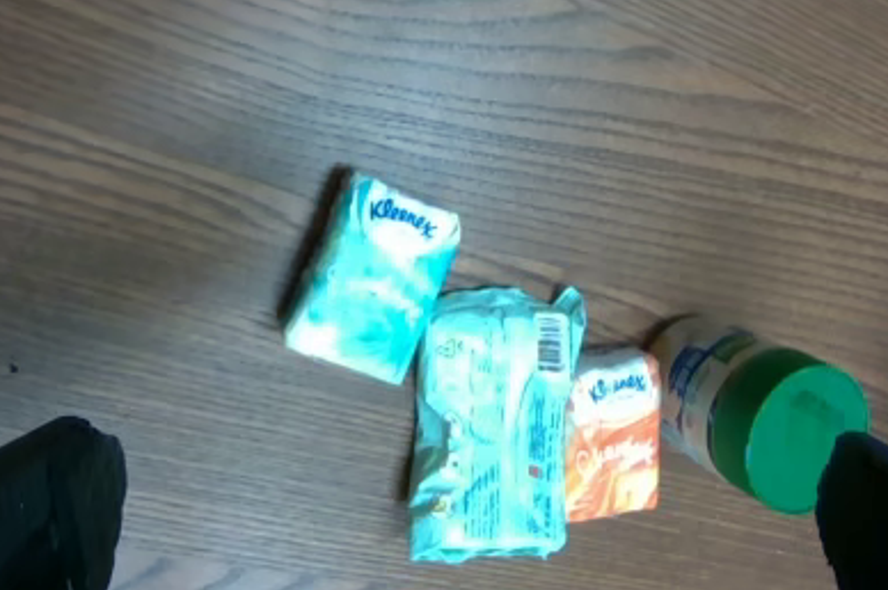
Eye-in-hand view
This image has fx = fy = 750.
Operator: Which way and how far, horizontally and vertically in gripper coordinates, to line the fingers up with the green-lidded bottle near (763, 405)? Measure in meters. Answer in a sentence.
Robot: You'd move 0.122m to the right and 0.135m down.
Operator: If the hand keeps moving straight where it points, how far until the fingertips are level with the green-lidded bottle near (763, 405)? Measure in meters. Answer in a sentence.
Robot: I'd say 0.162m.
